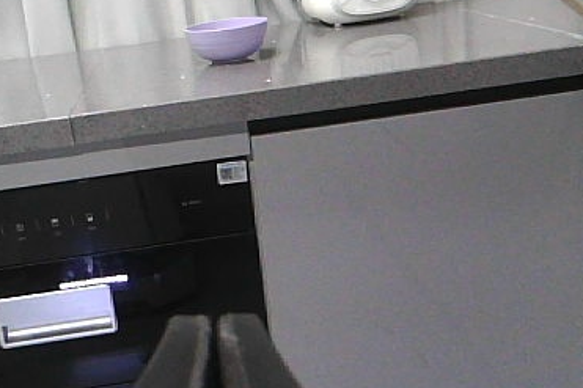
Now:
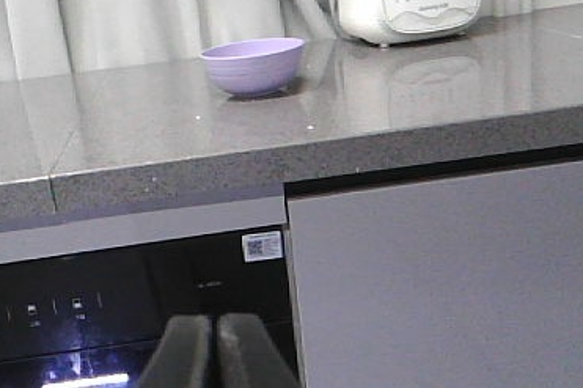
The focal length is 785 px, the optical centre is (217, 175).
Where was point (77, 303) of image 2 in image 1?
[90, 217]
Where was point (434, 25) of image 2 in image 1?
[377, 8]
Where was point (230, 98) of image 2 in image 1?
[209, 64]
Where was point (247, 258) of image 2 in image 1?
[220, 181]
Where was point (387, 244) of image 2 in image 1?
[327, 170]
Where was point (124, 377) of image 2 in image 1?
[126, 277]
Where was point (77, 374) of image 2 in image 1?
[90, 274]
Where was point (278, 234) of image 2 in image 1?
[244, 163]
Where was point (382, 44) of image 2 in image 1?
[336, 24]
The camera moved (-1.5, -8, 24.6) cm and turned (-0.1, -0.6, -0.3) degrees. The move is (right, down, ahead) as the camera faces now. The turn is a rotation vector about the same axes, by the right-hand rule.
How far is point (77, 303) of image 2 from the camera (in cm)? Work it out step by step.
Same point in image 1: (90, 217)
Lens distortion: small
Corrected for the turn = (90, 217) rotated by (0.1, 0.6, 0.3) degrees = (98, 215)
Shift in y = 215 - 303 = -88 px
Pixels from centre = 215 - 175 = 40 px
Depth = (focal length * move down - pixels from centre * move ahead) / shift = (785 * (-8) - 40 * 24.6) / (-88) = (-6280 - 984) / (-88) = -7264 / (-88) = 82.5 cm
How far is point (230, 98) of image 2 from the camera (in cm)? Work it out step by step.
Same point in image 1: (209, 64)
Lens distortion: small
Corrected for the turn = (209, 64) rotated by (0.1, 0.6, 0.3) degrees = (218, 63)
Shift in y = 63 - 98 = -35 px
Pixels from centre = 63 - 175 = -112 px
Depth = (focal length * move down - pixels from centre * move ahead) / shift = (785 * (-8) - (-112) * 24.6) / (-35) = (-6280 - (-2755.2)) / (-35) = -3524.8 / (-35) = 100.7 cm
